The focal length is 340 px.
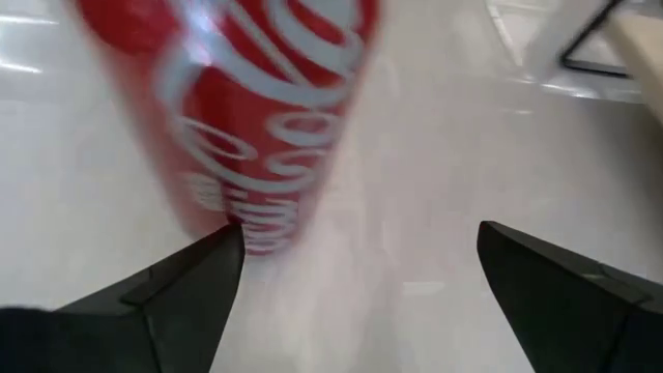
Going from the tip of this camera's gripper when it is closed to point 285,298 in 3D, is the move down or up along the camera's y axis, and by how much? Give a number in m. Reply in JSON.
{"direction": "down", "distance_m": 0.029}

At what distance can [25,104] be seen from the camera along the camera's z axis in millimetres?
166

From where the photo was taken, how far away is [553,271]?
0.07 metres

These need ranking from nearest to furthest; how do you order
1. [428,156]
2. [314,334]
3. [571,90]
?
[314,334] → [428,156] → [571,90]

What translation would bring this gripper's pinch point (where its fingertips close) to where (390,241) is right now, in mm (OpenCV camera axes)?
(19, 8, 53)

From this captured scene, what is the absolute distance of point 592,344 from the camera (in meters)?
0.07

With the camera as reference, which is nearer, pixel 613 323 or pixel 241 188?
pixel 613 323

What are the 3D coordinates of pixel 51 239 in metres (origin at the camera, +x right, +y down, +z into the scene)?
(-0.114, 0.022, 0.136)

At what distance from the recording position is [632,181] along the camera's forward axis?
0.21 m

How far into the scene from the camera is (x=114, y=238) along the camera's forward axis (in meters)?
0.14

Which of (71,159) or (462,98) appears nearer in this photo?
(71,159)

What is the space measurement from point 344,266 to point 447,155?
94 millimetres

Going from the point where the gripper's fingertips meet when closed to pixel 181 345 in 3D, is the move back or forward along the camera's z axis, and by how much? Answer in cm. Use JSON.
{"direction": "back", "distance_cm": 3.9}

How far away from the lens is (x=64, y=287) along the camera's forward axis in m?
0.13

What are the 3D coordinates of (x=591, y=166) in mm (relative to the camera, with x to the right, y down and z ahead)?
(168, -13, 214)

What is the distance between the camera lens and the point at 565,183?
7.98 inches

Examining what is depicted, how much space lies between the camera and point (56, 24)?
0.20 metres

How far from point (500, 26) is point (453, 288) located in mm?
242

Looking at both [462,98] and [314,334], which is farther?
[462,98]

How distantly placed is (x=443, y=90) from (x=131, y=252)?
0.20 metres

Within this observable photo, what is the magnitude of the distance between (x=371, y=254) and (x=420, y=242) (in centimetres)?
2.6

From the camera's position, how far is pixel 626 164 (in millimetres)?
221

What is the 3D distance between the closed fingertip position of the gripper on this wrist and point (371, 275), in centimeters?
4.9

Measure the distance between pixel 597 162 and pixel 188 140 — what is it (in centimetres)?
25.1

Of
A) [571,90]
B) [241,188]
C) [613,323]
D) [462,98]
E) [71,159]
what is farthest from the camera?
[571,90]

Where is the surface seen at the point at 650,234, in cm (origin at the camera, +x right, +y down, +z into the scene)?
(18.6, 2.8, 19.3)

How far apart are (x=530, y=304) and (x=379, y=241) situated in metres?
0.08
